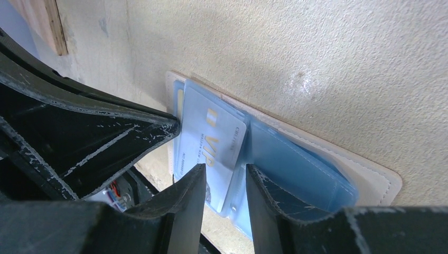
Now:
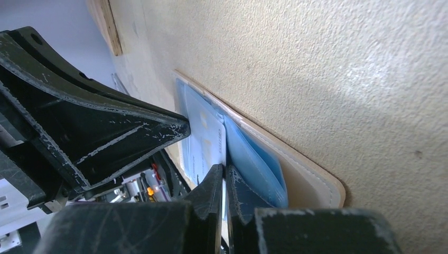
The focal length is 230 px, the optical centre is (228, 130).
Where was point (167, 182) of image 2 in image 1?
[133, 197]
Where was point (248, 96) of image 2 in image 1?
[293, 101]
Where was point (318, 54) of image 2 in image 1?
[398, 65]
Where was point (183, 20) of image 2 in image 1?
[203, 22]
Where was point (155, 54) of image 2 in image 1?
[137, 56]
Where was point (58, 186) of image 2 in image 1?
hidden
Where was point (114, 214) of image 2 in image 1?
on the gripper
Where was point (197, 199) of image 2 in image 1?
on the gripper
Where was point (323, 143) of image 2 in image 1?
[387, 141]
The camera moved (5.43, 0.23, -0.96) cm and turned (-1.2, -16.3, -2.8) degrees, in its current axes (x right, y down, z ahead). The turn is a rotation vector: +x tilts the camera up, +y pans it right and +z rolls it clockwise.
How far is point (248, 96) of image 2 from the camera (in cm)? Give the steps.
In image 1: (293, 101)
Lens distortion: small
Without the rotation = (293, 101) rotated by (1.2, 16.3, 2.8) degrees = (374, 97)
Disparity in x = 374 − 248 = 126 px
Pixels from centre = 374 − 228 = 146 px
Depth = (focal length × move right − pixels from centre × move ahead) ÷ disparity = (230 × 5.43 − 146 × (-0.96)) ÷ 126 = (1248.9 − (-140.16)) ÷ 126 = 1389.06 ÷ 126 = 11.0 cm
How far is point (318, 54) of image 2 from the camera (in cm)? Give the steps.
In image 1: (398, 65)
Lens distortion: small
Without the rotation = (398, 65) rotated by (1.2, 16.3, 2.8) degrees = (538, 50)
Disparity in x = 538 − 318 = 220 px
Pixels from centre = 538 − 228 = 310 px
Depth = (focal length × move right − pixels from centre × move ahead) ÷ disparity = (230 × 5.43 − 310 × (-0.96)) ÷ 220 = (1248.9 − (-297.6)) ÷ 220 = 1546.5 ÷ 220 = 7.0 cm
